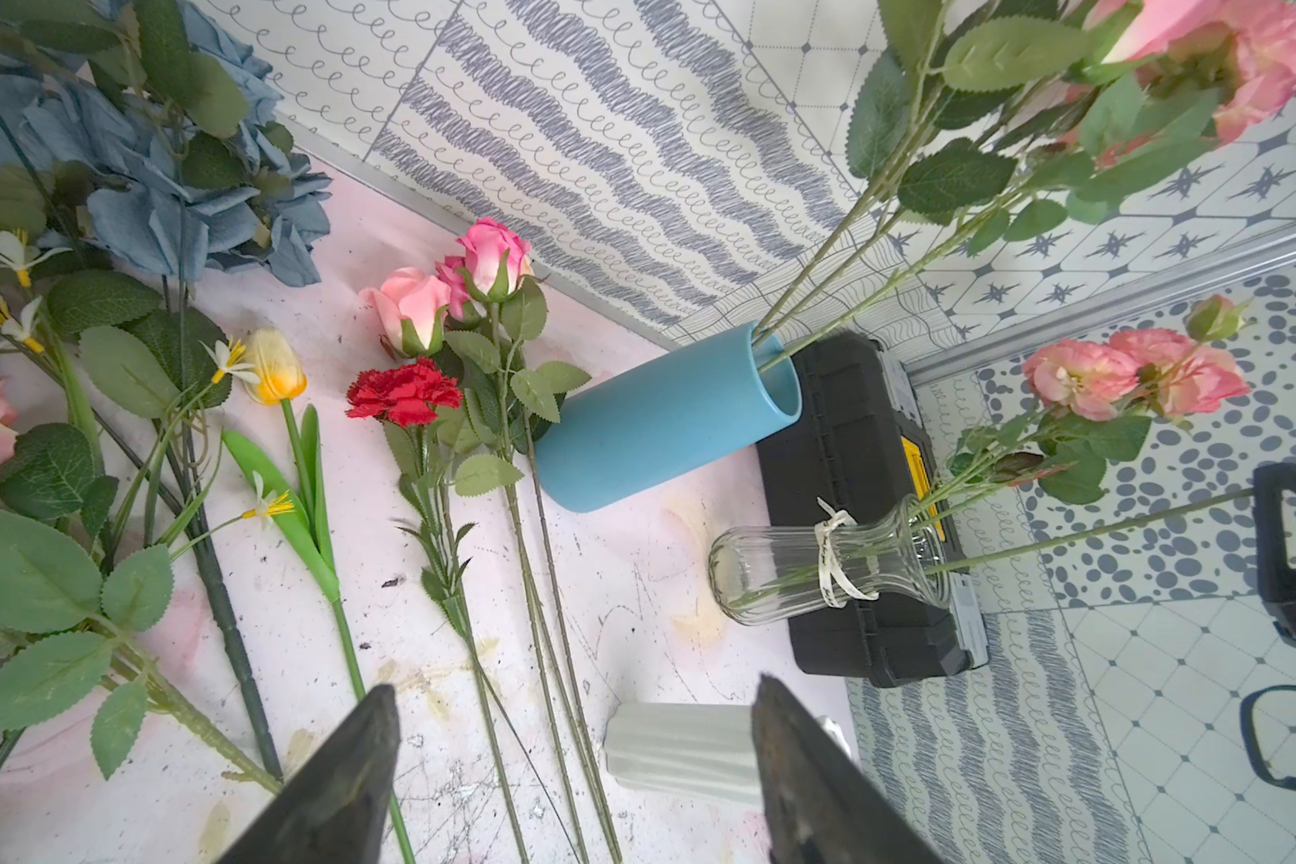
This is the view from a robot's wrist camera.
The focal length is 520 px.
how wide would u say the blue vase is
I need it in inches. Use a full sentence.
From the image, the width of the blue vase is estimated at 3.2 inches.
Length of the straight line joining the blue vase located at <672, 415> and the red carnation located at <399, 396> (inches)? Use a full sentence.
A string stretched from the blue vase located at <672, 415> to the red carnation located at <399, 396> would measure 7.2 inches.
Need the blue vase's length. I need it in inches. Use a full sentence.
The longest visible dimension of the blue vase is 8.5 inches.
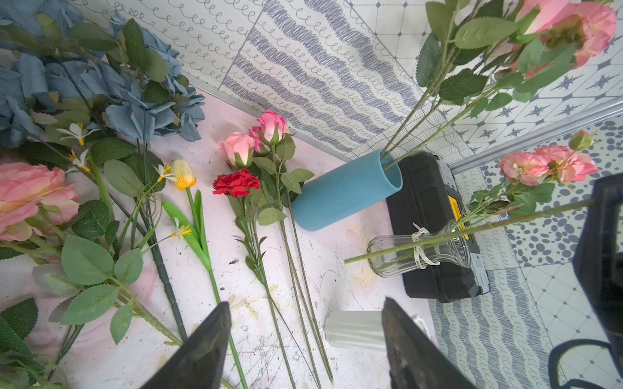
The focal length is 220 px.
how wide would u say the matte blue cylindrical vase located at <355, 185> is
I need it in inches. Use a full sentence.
From the image, the width of the matte blue cylindrical vase located at <355, 185> is estimated at 3.2 inches.
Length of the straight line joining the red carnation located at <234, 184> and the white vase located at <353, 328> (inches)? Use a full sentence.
A string stretched from the red carnation located at <234, 184> to the white vase located at <353, 328> would measure 12.1 inches.
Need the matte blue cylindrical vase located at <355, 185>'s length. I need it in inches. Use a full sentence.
The longest visible dimension of the matte blue cylindrical vase located at <355, 185> is 8.6 inches.
